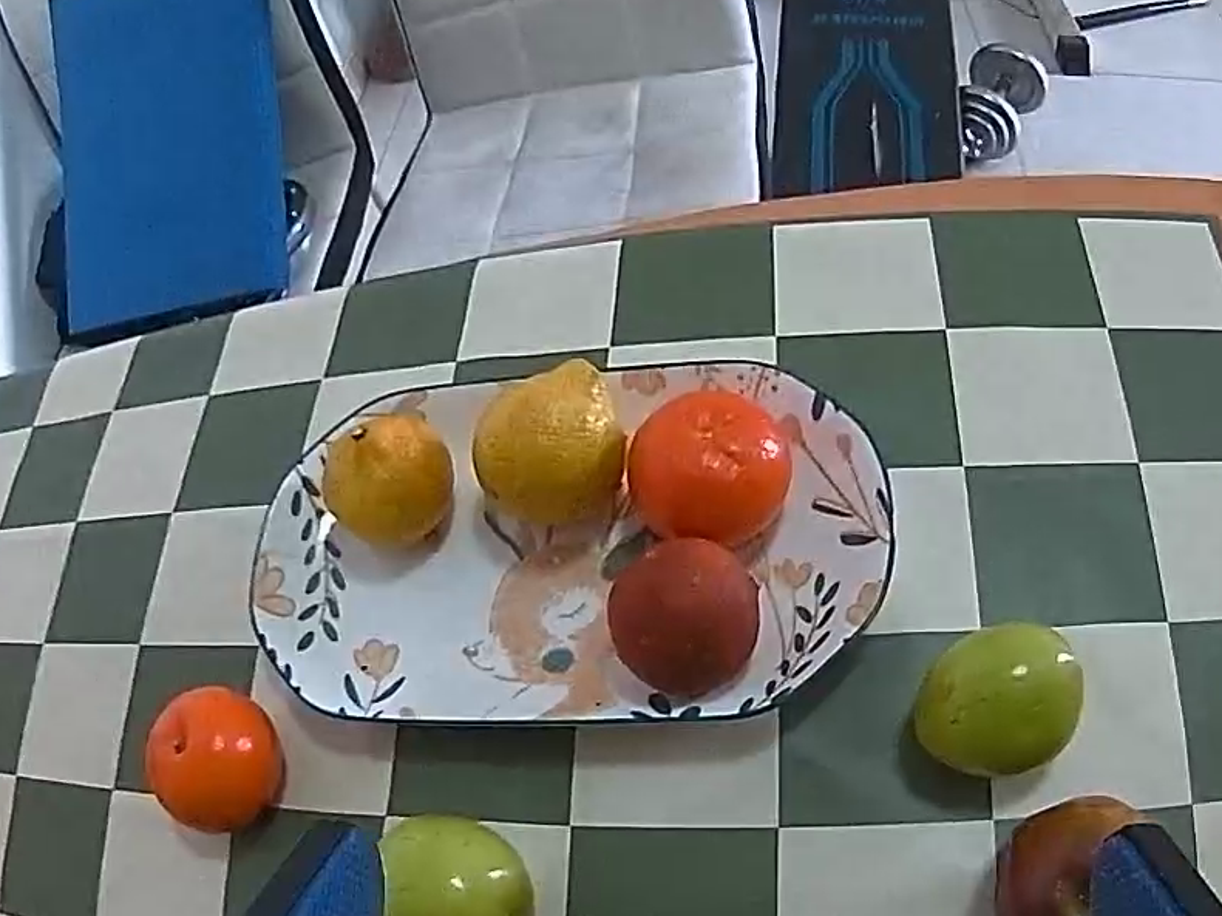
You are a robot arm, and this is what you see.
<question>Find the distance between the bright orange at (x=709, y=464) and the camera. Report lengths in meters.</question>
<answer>0.345m</answer>
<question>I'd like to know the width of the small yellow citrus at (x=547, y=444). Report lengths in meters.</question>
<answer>0.059m</answer>
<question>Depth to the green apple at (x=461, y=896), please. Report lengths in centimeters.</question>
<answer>29.9cm</answer>
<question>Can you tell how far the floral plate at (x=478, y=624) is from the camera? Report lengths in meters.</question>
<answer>0.383m</answer>
